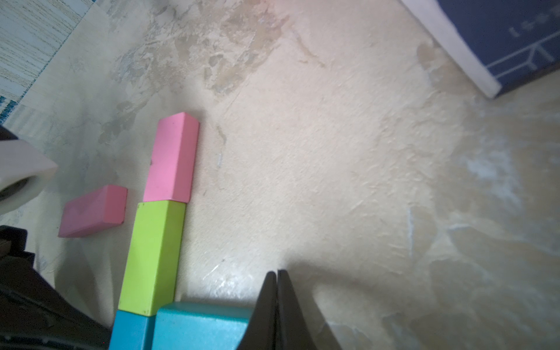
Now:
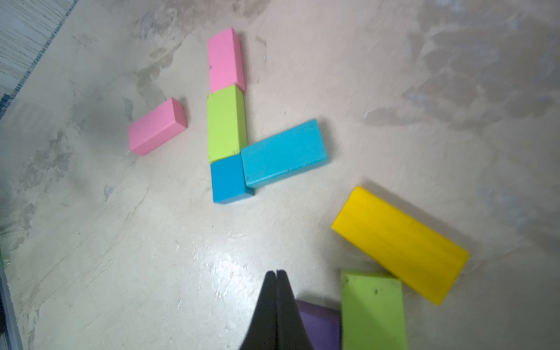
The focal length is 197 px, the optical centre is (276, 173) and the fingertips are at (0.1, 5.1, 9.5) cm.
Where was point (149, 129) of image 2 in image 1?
[78, 219]
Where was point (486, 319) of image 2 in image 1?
out of view
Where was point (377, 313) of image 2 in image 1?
out of view
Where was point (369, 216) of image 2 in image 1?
out of view
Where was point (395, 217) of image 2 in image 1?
out of view
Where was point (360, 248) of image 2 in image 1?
out of view
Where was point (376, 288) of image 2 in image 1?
out of view
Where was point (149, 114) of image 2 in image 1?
[87, 196]
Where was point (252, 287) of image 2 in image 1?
out of view
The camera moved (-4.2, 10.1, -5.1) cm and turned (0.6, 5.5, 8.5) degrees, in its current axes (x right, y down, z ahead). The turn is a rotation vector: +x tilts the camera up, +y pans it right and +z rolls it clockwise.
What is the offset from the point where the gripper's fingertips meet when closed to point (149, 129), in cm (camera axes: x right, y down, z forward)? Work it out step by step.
Same point in image 1: (78, 219)
Lens distortion: small
Corrected for the turn = (78, 219) rotated by (-0.6, -5.5, -8.5) degrees = (46, 260)
Disparity in y = 260 - 129 = 131 px
Pixels from centre = 260 - 173 = 87 px
Depth = (focal length × move down - pixels from centre × move ahead) / disparity = (197 × 10.1 - 87 × (-5.1)) / 131 = (1989.7 - (-443.7)) / 131 = 2433.4 / 131 = 18.6 cm
Right of the camera ≈ -12.0 cm
Down from the camera ≈ -3.9 cm
Offset = (right, down, depth) - fingertips = (-12.0, -3.9, 18.6) - (0.1, 5.1, 9.5) = (-12.1, -9.0, 9.1) cm
Between the fingers? no
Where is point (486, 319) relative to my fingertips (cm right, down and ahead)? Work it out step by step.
Same point in image 1: out of view, so can't triangulate
Depth by eye ≈ 10.0 cm
Right of the camera ≈ 10.7 cm
Down from the camera ≈ 6.9 cm
Offset = (right, down, depth) - fingertips = (10.7, 6.9, 10.0) - (0.1, 5.1, 9.5) = (10.6, 1.8, 0.5) cm
Between the fingers? no
